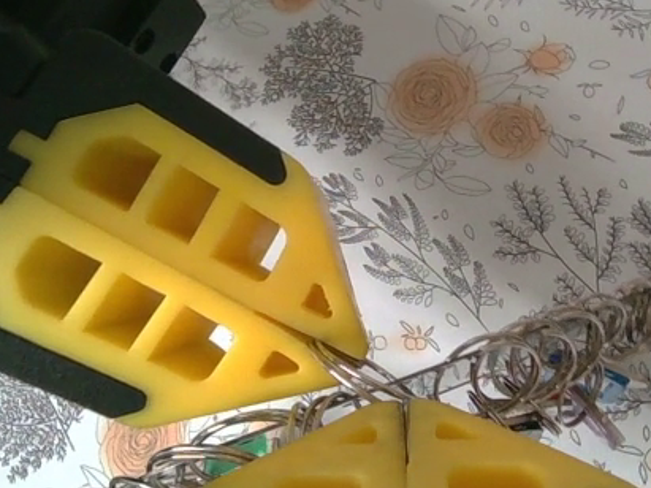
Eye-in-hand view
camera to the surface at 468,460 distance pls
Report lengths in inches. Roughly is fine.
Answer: 3 inches
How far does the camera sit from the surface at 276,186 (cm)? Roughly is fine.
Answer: 11 centimetres
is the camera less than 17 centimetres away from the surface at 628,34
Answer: no
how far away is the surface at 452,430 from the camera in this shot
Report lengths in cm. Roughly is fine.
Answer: 8 centimetres
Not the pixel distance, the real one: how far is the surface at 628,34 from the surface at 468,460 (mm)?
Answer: 243 millimetres
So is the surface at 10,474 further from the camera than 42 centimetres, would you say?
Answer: no
